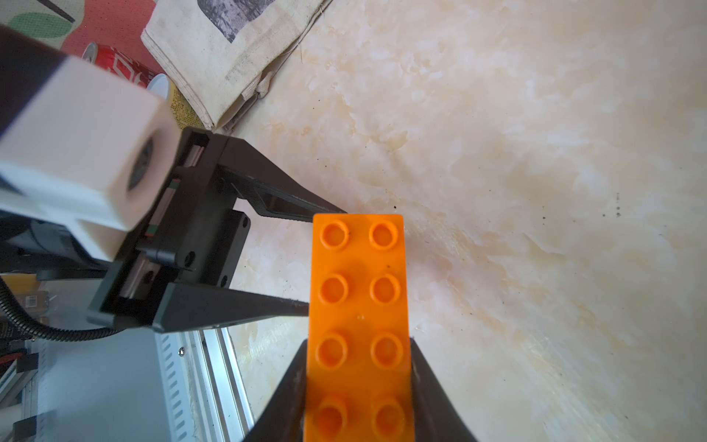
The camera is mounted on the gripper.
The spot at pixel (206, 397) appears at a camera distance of 283mm.
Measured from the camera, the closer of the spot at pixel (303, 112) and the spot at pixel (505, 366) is the spot at pixel (505, 366).
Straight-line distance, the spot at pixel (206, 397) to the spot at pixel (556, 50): 461mm.
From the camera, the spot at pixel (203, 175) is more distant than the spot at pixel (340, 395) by 55mm.
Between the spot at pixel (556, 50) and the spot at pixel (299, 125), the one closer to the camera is the spot at pixel (556, 50).
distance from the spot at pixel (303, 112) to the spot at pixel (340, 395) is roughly 279mm
